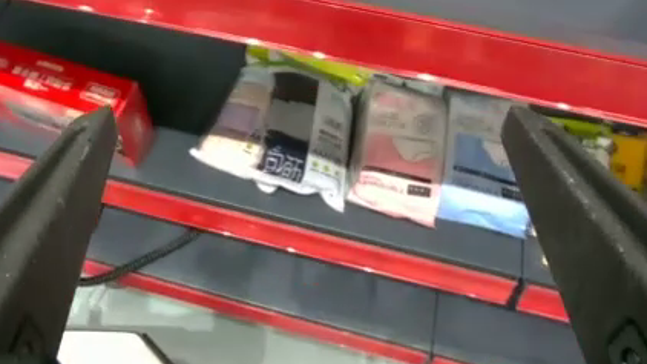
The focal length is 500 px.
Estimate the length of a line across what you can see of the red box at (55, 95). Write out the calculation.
Real span ≈ 9.8 cm
Endpoints: (44, 129), (67, 62)
Span in pixels = sqrt((67 - 44)^2 + (129 - 62)^2) = 71 px
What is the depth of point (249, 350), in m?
1.126
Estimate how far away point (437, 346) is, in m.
1.044
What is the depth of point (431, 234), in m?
0.684
